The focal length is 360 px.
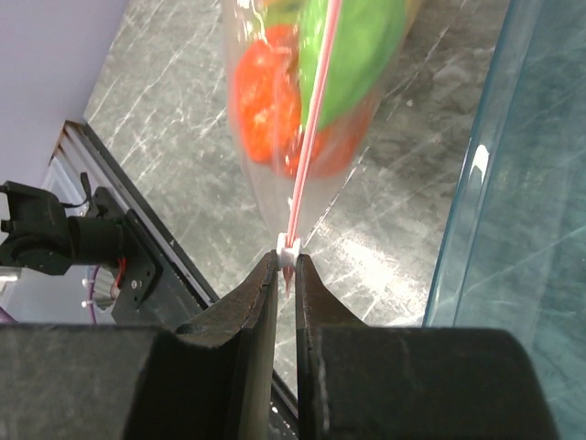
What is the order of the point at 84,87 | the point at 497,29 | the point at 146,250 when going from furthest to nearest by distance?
the point at 84,87
the point at 146,250
the point at 497,29

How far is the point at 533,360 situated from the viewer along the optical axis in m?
0.216

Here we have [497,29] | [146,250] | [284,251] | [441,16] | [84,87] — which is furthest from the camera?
[84,87]

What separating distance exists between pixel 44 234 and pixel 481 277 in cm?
41.2

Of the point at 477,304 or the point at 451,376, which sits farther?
the point at 477,304

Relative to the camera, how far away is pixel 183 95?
450 millimetres

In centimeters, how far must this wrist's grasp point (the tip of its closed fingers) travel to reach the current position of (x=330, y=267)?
16.0

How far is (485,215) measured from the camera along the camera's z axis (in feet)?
0.789

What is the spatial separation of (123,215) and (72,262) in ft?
0.327

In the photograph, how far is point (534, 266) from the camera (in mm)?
222

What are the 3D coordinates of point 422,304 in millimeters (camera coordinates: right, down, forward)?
(89, 63, 259)

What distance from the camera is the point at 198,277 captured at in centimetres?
40.0

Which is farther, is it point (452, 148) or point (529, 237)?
point (452, 148)

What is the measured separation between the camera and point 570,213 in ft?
0.700

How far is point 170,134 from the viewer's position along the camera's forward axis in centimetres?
45.6

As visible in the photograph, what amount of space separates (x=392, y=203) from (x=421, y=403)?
10.16 inches

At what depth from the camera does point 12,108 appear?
57.2 centimetres

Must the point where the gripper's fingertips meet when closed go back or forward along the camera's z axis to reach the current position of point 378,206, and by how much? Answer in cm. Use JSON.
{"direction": "forward", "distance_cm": 13.6}

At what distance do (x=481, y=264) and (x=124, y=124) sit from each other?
0.508 meters

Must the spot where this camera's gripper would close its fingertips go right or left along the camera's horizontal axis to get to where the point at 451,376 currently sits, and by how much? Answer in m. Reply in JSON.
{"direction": "right", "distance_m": 0.018}

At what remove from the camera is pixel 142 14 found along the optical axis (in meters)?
0.531

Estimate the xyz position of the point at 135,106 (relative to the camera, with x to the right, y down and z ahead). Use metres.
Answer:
(-0.236, -0.160, 0.513)

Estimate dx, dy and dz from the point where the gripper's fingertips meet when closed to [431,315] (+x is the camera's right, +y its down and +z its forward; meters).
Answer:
(0.098, 0.050, 0.103)

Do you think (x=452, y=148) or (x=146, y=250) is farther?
(x=146, y=250)

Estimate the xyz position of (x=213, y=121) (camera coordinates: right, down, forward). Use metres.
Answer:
(-0.099, -0.110, 0.410)

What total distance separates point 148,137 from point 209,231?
0.186 metres

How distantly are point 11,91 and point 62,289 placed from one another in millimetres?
324
